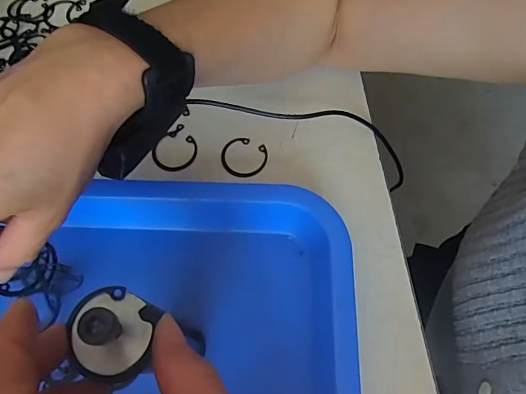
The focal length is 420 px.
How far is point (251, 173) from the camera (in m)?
0.331
